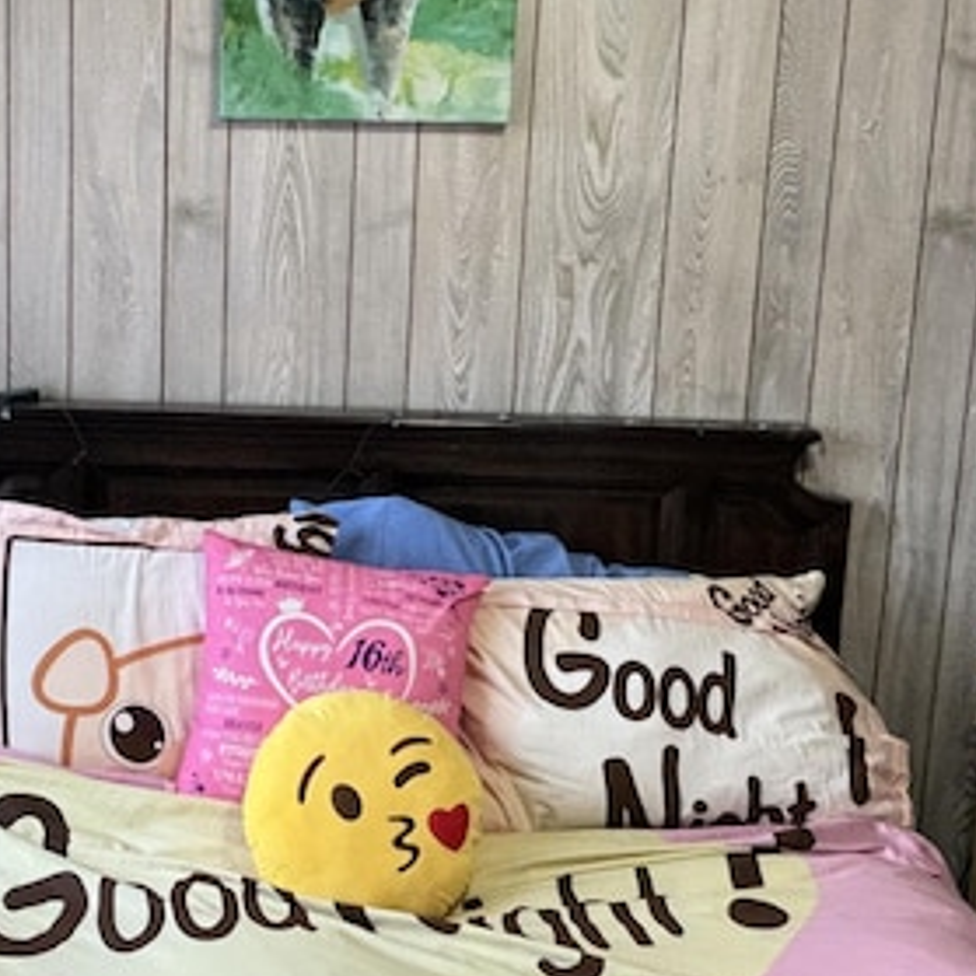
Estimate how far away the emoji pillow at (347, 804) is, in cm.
167.4
